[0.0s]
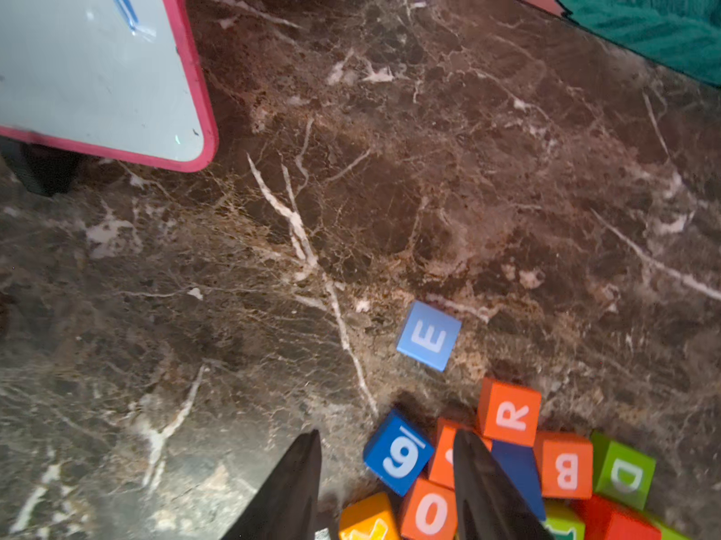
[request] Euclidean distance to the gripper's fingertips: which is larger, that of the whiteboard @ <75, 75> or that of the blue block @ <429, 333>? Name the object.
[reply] The whiteboard.
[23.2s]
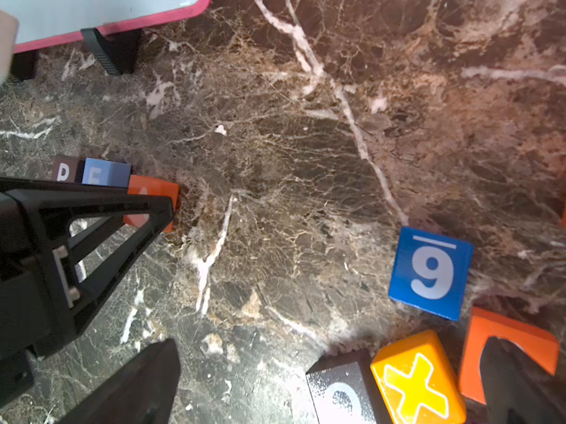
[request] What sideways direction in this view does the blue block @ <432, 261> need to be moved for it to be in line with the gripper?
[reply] Left.
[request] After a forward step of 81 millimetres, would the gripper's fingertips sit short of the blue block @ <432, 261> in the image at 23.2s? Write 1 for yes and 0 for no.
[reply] 0
